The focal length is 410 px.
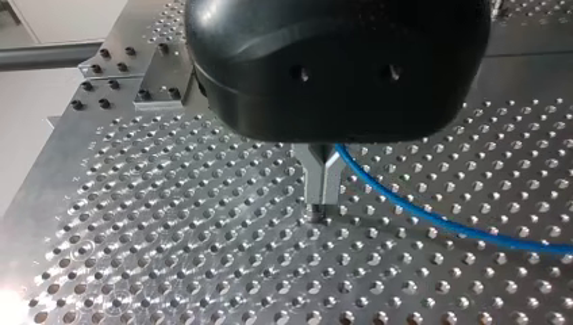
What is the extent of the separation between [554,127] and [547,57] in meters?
0.099

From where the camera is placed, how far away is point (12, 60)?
0.551m

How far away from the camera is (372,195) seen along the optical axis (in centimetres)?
30.9

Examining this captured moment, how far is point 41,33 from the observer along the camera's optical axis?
1.763 metres

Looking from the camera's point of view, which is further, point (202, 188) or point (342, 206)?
point (202, 188)

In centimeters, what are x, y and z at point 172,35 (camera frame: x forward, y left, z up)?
(48.5, 14.0, 16.4)

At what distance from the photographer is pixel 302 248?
288mm

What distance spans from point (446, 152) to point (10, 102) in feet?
5.893

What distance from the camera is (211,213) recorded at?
0.318m

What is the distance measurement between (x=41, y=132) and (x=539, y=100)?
158.9 cm

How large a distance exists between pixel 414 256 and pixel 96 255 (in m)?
0.225

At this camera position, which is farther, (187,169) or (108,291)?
(187,169)

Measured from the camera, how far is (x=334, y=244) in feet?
0.938

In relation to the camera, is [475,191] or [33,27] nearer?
[475,191]

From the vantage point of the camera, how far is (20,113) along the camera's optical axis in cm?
156.2

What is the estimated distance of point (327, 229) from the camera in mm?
294

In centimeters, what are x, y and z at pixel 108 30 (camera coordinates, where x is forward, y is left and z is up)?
(174.5, 77.2, 61.2)

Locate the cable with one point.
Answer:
(433, 217)
